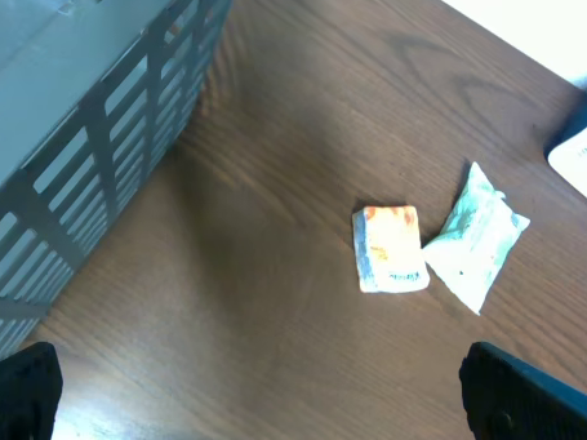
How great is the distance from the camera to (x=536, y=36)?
0.517m

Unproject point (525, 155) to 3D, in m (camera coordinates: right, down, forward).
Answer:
(0.258, -0.072, 0.489)

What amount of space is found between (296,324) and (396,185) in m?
0.173

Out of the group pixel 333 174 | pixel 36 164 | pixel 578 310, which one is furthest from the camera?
pixel 578 310

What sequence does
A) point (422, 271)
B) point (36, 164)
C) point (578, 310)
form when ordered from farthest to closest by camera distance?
point (578, 310) > point (422, 271) > point (36, 164)

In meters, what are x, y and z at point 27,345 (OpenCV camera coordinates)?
(-0.197, 0.093, 0.292)

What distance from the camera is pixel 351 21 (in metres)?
0.470

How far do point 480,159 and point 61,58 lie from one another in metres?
0.441

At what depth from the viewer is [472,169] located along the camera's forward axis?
449 mm

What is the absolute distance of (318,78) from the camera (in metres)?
0.435

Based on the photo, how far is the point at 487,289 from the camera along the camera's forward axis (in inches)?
15.70

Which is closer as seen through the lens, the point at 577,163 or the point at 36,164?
the point at 36,164

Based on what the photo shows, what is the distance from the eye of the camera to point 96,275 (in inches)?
12.55

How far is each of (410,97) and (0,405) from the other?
1.517ft

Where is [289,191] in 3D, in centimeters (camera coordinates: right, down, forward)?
(-0.5, -2.6, 39.0)

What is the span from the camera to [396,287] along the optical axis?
1.217 feet

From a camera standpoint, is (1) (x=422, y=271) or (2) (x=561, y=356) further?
(2) (x=561, y=356)

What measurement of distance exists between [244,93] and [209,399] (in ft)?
0.905

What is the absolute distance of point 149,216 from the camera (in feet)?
1.130

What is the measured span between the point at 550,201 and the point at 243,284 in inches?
13.99

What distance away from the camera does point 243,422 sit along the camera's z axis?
32.5 cm

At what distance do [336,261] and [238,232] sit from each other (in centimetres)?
9.3
